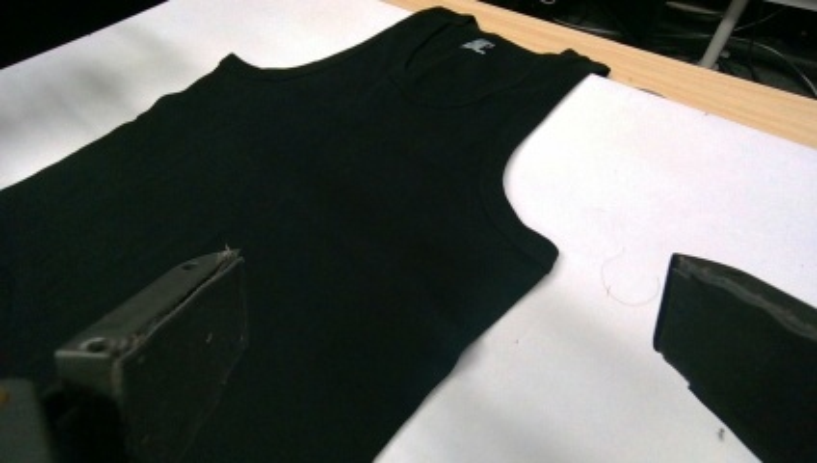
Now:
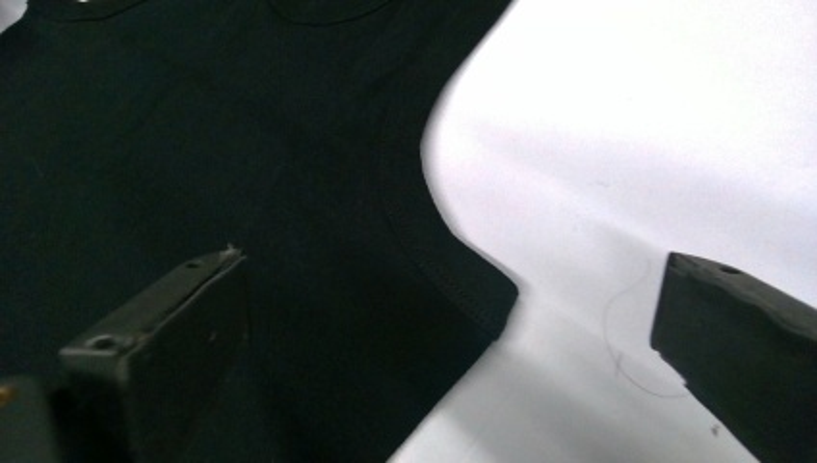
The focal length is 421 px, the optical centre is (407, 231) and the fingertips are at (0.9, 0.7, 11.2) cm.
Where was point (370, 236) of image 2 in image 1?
[476, 220]
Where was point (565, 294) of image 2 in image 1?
[580, 258]
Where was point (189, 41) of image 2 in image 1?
[345, 103]
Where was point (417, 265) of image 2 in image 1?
[504, 236]
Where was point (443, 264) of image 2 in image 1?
[519, 236]
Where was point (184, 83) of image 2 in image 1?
[345, 127]
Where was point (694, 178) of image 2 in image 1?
[651, 210]
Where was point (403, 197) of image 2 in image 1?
[495, 203]
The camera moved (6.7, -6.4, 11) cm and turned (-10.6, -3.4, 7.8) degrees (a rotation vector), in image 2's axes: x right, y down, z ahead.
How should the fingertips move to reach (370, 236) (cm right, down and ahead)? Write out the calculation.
Same point in image 1: (476, 220)
Lens distortion: small
Without the rotation = (476, 220) rotated by (10.6, 3.4, -7.8) degrees = (496, 129)
Parallax in x = 496 - 370 = 126 px
Pixels from centre = 496 - 407 = 89 px
Depth = (focal length * move right - pixels from centre * move ahead) / parallax = (421 * 6.7 - 89 * 11) / 126 = (2820.7 - 979) / 126 = 1841.7 / 126 = 14.6 cm
Right of the camera = (x - centre x) * depth / focal length = (370 - 407) * 14.6 / 421 = -1.3 cm
Down from the camera = (y - centre y) * depth / focal length = (236 - 231) * 14.6 / 421 = 0.2 cm
From the fingertips = (right, down, depth) - fingertips = (-1.3, 0.2, 14.6) - (0.9, 0.7, 11.2) = (-2.2, -0.5, 3.4) cm
If I closed now, would that point be between the fingertips? no
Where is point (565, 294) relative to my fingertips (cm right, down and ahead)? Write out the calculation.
Same point in image 1: (580, 258)
Lens distortion: small
Without the rotation = (580, 258) rotated by (10.6, 3.4, -7.8) degrees = (609, 153)
Parallax in y = 153 - 294 = -141 px
Pixels from centre = 153 - 231 = -78 px
Depth = (focal length * move down - pixels from centre * move ahead) / parallax = (421 * (-6.4) - (-78) * 11) / (-141) = (-2694.4 - (-858)) / (-141) = -1836.4 / (-141) = 13.0 cm
Right of the camera = (x - centre x) * depth / focal length = (565 - 407) * 13.0 / 421 = 4.9 cm
Down from the camera = (y - centre y) * depth / focal length = (294 - 231) * 13.0 / 421 = 1.9 cm
From the fingertips = (right, down, depth) - fingertips = (4.9, 1.9, 13.0) - (0.9, 0.7, 11.2) = (4.0, 1.2, 1.8) cm
If I closed now, would that point be between the fingertips? maybe
